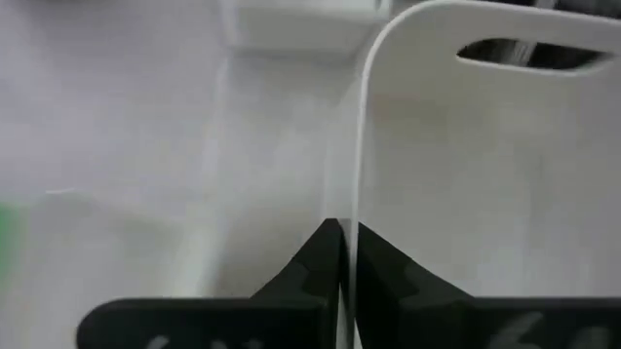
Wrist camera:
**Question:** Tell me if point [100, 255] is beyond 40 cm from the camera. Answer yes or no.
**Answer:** No.

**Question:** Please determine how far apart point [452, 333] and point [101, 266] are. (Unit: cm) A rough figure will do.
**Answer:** About 36 cm, straight-line.

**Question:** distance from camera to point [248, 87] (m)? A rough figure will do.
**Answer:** The depth is 0.39 m.

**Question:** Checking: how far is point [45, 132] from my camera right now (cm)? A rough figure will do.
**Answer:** Looks like 34 cm.

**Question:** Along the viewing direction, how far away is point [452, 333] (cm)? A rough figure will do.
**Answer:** Its depth is about 4 cm.

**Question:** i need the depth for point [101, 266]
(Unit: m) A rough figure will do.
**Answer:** Approximately 0.31 m.

